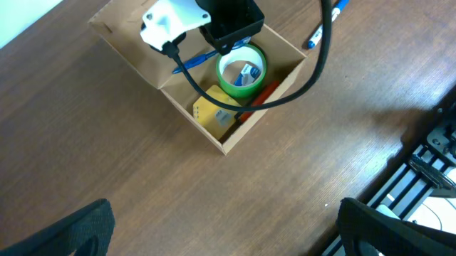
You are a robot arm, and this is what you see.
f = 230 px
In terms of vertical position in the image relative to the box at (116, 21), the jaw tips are further down.
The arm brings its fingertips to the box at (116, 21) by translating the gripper 18.1 centimetres left, 6.4 centimetres up and 33.7 centimetres forward.
